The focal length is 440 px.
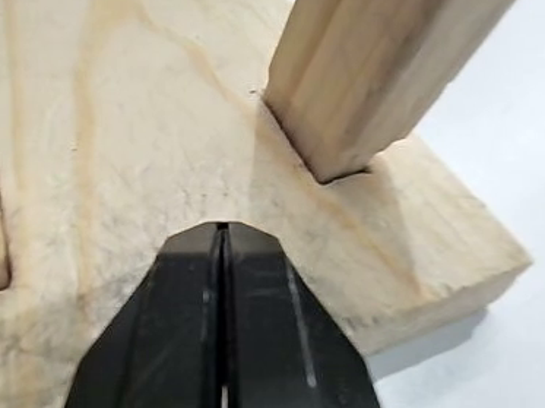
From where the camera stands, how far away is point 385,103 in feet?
0.342

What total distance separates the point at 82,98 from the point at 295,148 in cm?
6.6

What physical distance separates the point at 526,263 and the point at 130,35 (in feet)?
0.439

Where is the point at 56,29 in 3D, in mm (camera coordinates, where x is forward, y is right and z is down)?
(145, -75, -60)

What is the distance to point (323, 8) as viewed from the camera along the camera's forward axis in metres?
0.110

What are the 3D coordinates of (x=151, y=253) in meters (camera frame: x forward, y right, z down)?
(0.098, -0.028, 0.011)

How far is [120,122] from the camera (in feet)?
0.405

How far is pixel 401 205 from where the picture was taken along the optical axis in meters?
0.118

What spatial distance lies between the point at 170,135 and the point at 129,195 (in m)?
0.024

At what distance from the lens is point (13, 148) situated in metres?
0.113

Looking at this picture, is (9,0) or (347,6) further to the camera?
(9,0)

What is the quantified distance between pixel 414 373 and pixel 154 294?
3.18 inches

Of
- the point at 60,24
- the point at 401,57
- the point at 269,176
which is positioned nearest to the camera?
the point at 401,57

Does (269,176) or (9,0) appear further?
(9,0)

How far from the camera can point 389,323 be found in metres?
0.100

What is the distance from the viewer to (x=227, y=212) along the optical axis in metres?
0.108

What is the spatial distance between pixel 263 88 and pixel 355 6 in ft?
0.148

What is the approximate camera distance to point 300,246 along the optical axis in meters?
0.105

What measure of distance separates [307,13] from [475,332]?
3.78 inches

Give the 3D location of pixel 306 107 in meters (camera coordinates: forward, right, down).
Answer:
(0.120, 0.009, -0.026)

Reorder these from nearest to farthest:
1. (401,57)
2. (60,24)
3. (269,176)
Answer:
(401,57), (269,176), (60,24)

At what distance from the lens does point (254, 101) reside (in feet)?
0.446

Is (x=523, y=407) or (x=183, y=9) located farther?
(x=183, y=9)
